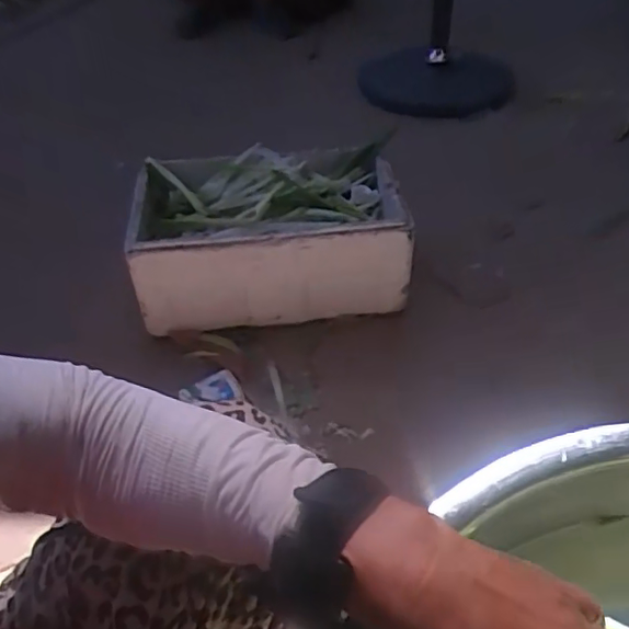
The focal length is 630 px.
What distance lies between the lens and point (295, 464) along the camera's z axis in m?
0.30

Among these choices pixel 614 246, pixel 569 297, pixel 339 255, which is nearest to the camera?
pixel 339 255

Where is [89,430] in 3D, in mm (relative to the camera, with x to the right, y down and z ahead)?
(-111, 57, 311)

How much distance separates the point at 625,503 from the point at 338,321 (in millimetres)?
588

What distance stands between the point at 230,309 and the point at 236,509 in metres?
0.83

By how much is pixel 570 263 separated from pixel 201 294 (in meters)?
0.74

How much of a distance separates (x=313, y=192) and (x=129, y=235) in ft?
1.16

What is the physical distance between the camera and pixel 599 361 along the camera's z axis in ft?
3.99

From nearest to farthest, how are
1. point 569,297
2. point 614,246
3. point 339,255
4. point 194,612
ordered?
point 194,612, point 339,255, point 569,297, point 614,246

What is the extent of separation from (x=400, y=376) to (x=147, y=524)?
0.82 metres

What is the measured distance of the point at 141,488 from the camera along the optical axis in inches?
12.09

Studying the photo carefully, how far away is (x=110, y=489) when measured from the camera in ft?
1.01

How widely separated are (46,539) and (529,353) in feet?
3.25

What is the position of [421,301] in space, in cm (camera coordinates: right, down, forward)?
(19.6, -2.3, 115.8)

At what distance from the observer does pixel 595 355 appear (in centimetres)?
122.3

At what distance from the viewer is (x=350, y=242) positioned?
103.9 centimetres

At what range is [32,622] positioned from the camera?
1.162ft

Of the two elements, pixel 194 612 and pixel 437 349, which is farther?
pixel 437 349

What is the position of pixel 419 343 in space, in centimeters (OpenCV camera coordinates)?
(18.9, 5.2, 114.0)

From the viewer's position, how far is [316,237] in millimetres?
1030

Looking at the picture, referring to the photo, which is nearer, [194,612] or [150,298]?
[194,612]

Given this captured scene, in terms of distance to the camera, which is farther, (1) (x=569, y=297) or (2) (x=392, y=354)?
(1) (x=569, y=297)

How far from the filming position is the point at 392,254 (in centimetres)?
106.9
